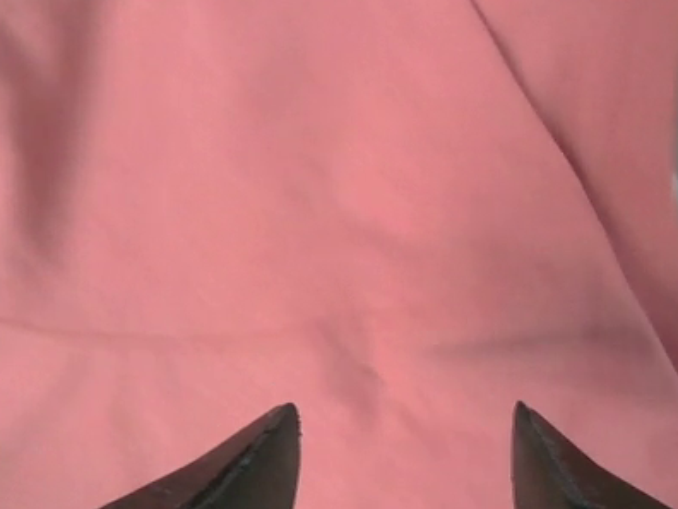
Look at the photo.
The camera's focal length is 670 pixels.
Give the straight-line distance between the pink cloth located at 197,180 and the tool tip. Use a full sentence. Measured at the fingertips, my distance to the pink cloth located at 197,180 is 121 mm.
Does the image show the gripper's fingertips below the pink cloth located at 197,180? Yes.
